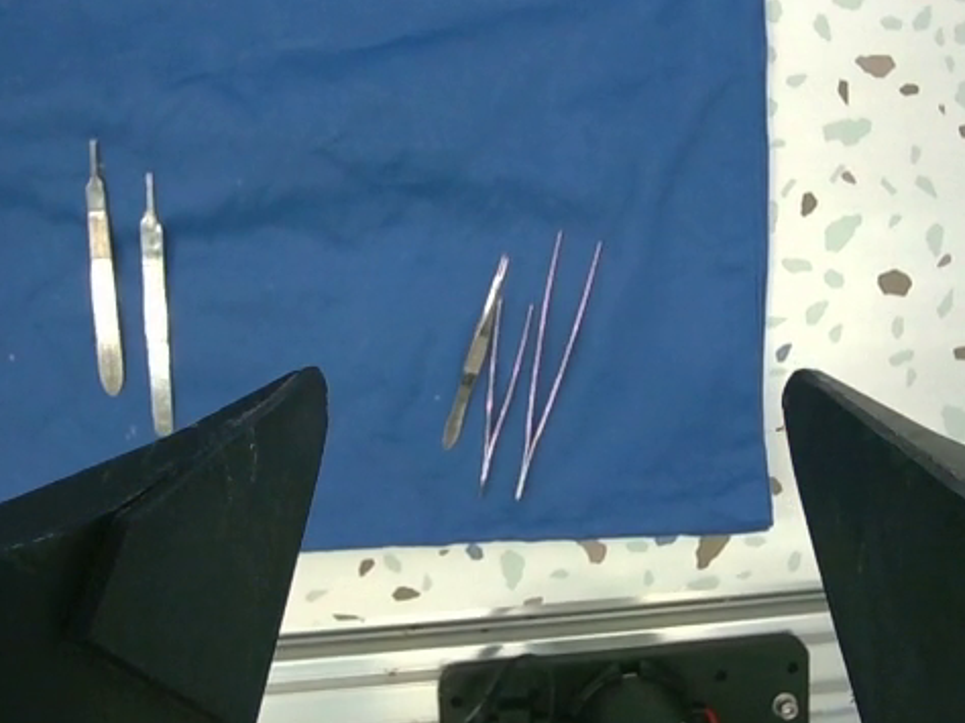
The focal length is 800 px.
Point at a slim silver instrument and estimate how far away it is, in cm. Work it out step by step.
Position in the image: (94, 190)
Edge pixels: (89, 153), (113, 395)
Apparent size = sqrt((113 - 89)^2 + (395 - 153)^2) = 243 px
Physical size ≈ 11.4 cm
Distance = focal length * physical size / apparent size = 800 * 11.4 / 243 = 37.5 cm
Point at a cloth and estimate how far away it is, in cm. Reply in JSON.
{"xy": [404, 35], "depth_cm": 37.6}
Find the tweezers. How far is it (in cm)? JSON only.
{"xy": [475, 357], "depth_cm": 39.4}
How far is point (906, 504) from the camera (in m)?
0.098
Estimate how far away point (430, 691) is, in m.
0.421
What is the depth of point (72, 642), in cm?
7.3
